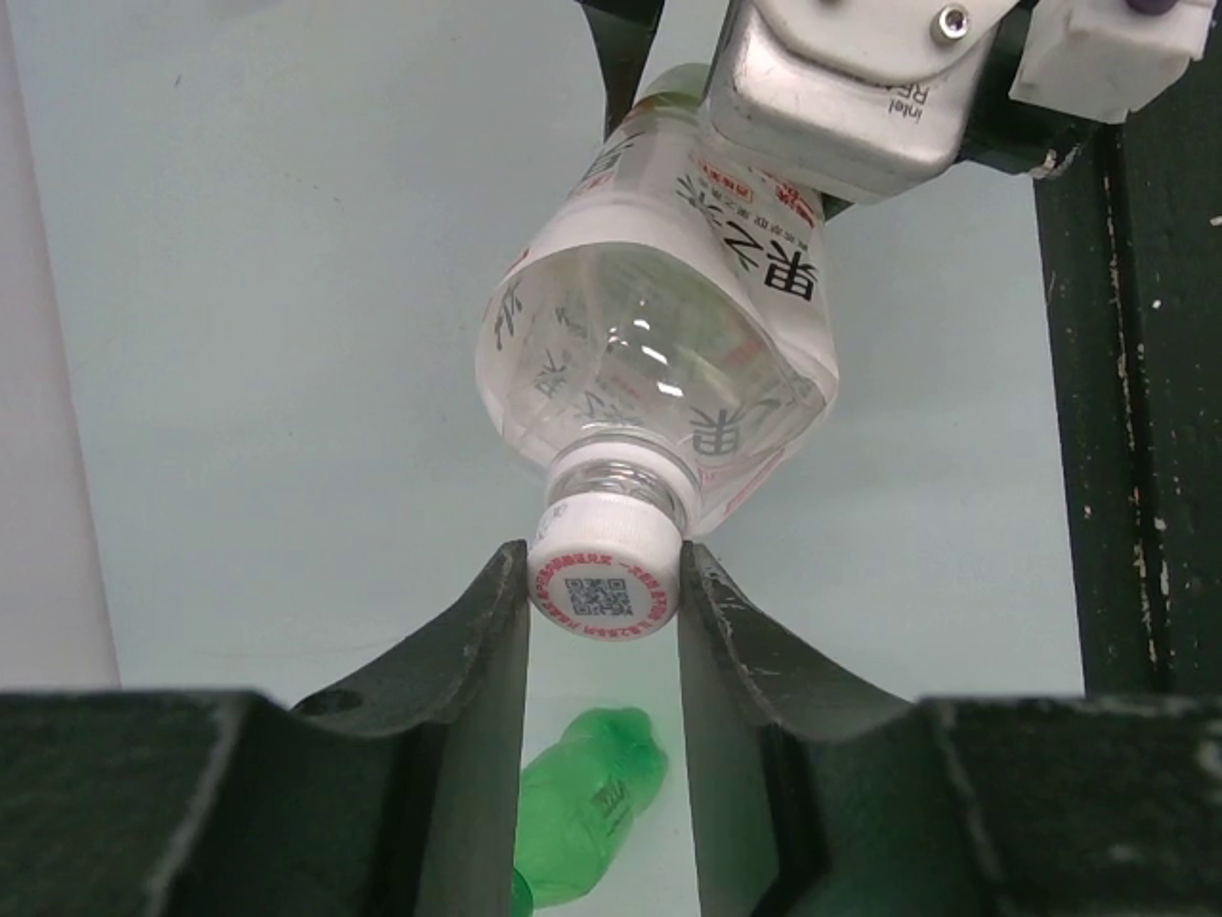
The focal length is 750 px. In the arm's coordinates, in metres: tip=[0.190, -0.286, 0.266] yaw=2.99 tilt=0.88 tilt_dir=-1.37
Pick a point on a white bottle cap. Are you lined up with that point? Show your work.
White bottle cap: at (604, 553)
Going straight down, the gripper lands at: (608, 552)
Gap right in the image ≈ 0.006 m
Gap up in the image ≈ 0.003 m
Image right, in the arm's axes = (cos(yaw), sin(yaw)) = (cos(2.99), sin(2.99)) = (-0.989, 0.151)
Image up, in the arm's axes = (-sin(yaw), cos(yaw)) = (-0.151, -0.989)
Move = gap right * image right + gap up * image up = 0.006 * (-0.989, 0.151) + 0.003 * (-0.151, -0.989) = (-0.006, -0.002) m
Goal = tip + move = (0.190, -0.286) + (-0.006, -0.002) = (0.184, -0.288) m
Length of the move = sqrt((-0.006)^2 + (-0.002)^2) = 0.006 m
Lined up (within 0.02 m)? 0.006 < 0.02, so yes
